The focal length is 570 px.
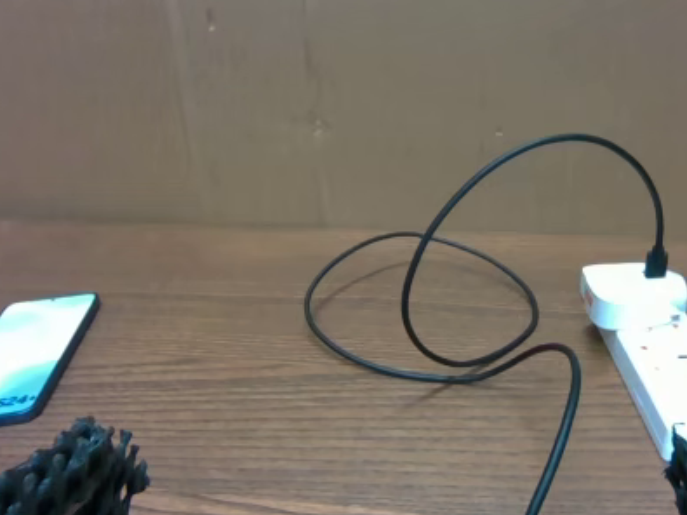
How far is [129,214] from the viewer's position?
71.6 cm

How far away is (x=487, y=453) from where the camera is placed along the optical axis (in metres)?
0.33

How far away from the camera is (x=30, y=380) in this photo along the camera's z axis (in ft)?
1.38

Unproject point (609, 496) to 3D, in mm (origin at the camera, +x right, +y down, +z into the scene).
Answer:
(143, 129, 288)

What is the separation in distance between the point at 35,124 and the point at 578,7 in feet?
1.99

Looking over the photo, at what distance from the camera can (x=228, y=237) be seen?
64.9cm

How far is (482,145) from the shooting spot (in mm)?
574

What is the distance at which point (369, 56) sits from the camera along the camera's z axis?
1.844 ft

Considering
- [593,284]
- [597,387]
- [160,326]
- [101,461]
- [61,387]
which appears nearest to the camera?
[101,461]

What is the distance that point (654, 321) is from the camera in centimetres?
37.5

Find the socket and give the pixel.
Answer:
[679,369]

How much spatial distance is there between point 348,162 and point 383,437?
345mm

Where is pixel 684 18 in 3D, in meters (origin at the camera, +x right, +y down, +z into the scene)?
(0.311, -0.219, 0.476)

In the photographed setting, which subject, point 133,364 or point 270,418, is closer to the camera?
point 270,418

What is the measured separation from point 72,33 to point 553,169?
1.732 ft

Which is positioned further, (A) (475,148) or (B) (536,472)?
(A) (475,148)

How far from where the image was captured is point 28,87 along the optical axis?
67.4 centimetres

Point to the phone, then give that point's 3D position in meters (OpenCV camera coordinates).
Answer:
[2,361], at (-0.247, 0.076, 0.446)

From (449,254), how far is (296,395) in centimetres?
24.4
